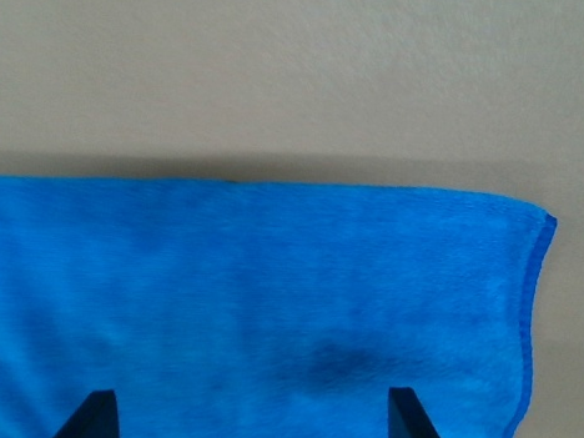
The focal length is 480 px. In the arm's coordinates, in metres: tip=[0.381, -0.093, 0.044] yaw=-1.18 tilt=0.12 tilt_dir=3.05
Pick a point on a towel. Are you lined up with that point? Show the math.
Towel: pixel (250, 316)
Spot straight below the gripper: (266, 333)
Gap right in the picture ≈ -0.006 m
Gap up in the picture ≈ 0.008 m
Picture right, in the arm's axes = (cos(yaw), sin(yaw)) = (cos(-1.18), sin(-1.18)) = (0.381, -0.925)
Picture up, in the arm's axes = (-sin(yaw), cos(yaw)) = (0.925, 0.381)
Move = gap right × picture right + gap up × picture up = -0.006 × (0.381, -0.925) + 0.008 × (0.925, 0.381) = (0.005, 0.009) m
Target = tip + move = (0.381, -0.093) + (0.005, 0.009) = (0.386, -0.084) m
Length of the move = √(0.005² + 0.009²) = 0.010 m
Lined up (within 0.02 m)? 0.010 < 0.02, so yes
